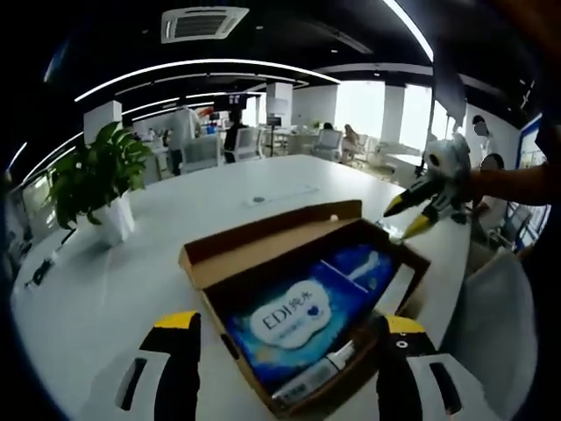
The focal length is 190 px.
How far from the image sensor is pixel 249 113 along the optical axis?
5460 mm

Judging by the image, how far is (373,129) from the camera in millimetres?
3815

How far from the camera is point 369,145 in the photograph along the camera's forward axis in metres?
3.961

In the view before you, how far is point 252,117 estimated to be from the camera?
549.9cm

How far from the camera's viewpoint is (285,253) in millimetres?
241

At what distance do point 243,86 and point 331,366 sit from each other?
274.86 inches

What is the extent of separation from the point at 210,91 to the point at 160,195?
20.187 ft

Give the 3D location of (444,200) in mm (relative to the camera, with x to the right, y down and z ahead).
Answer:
(245, -48, 216)

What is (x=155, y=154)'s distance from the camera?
2186 millimetres

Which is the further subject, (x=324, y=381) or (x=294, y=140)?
(x=294, y=140)

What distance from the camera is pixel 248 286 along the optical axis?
0.726 ft

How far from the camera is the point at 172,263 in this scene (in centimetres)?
32.9

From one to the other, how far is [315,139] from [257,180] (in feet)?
9.527

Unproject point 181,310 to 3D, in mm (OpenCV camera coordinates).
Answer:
(-177, 130, 243)

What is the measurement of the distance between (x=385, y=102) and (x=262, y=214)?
15.687 ft

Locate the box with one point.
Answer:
[262,243]

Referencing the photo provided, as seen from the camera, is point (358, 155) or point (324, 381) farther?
point (358, 155)

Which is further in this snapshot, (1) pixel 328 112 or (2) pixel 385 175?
(1) pixel 328 112
